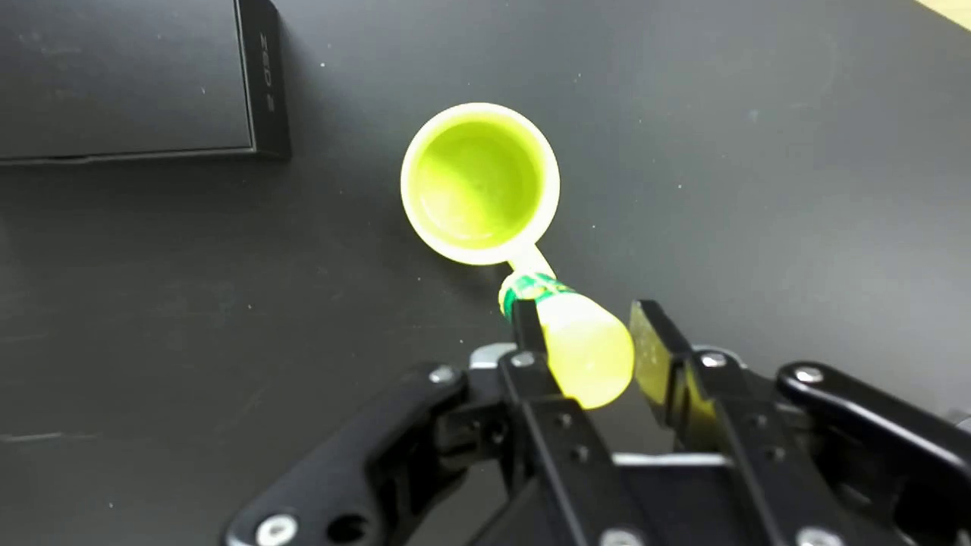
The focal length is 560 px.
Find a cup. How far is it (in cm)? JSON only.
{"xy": [480, 171], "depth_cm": 37.9}
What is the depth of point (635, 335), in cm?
16.6
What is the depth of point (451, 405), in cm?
11.4
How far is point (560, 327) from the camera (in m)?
0.170
